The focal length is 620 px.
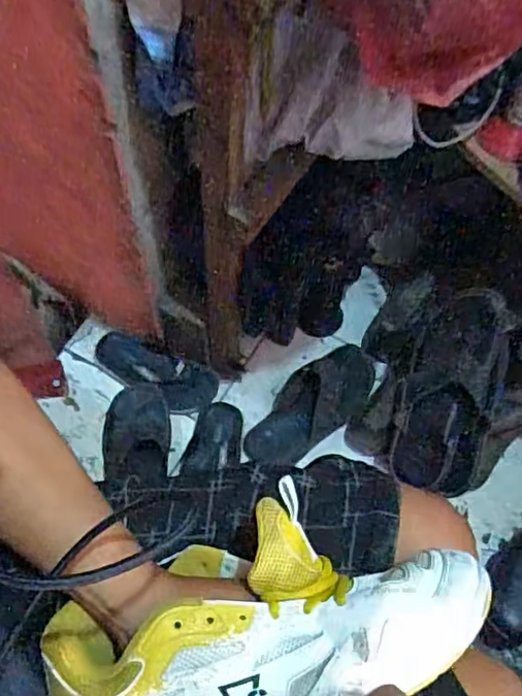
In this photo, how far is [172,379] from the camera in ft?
3.226

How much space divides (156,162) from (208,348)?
31.3 centimetres

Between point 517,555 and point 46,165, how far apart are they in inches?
31.59

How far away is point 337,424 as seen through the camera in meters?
0.966

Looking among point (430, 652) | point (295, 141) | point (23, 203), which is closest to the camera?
point (430, 652)

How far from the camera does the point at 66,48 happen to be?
672mm

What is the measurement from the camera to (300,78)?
676mm

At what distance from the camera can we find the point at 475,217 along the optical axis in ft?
2.909

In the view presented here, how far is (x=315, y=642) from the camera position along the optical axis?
12.33 inches

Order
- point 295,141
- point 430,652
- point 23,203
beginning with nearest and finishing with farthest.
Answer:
point 430,652
point 295,141
point 23,203

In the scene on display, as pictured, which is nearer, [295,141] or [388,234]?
[295,141]

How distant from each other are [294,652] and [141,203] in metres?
0.652

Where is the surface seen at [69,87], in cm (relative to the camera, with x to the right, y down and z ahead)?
(-19.7, -24.6, 71.3)

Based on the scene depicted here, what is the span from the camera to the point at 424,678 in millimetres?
306

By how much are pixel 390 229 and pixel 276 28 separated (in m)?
0.366

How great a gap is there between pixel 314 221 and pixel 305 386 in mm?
251

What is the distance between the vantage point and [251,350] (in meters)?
1.026

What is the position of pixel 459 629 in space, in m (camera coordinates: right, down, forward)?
(0.110, 0.156, 0.317)

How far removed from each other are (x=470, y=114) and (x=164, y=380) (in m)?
0.531

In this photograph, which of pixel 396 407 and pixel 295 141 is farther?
pixel 396 407

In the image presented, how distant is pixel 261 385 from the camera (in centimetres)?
103.4

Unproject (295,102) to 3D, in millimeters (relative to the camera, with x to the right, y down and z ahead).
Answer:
(32, -225, 699)
